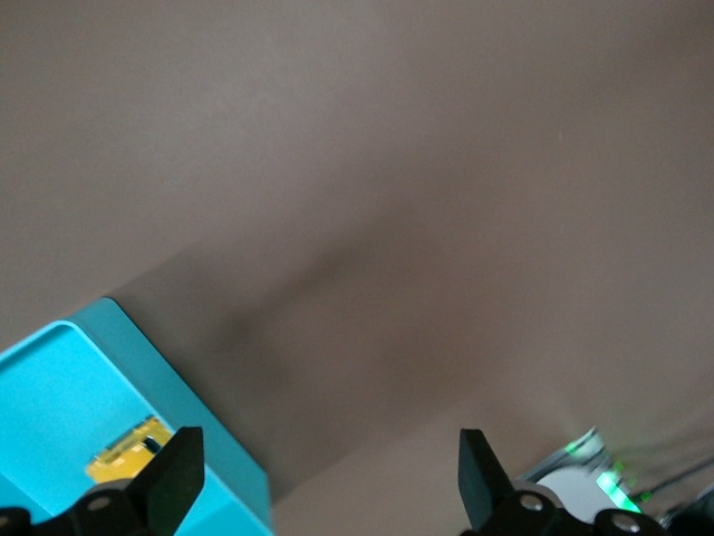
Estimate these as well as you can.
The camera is 475 mm above the table.
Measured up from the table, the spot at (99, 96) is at 0 mm.
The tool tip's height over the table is 335 mm.
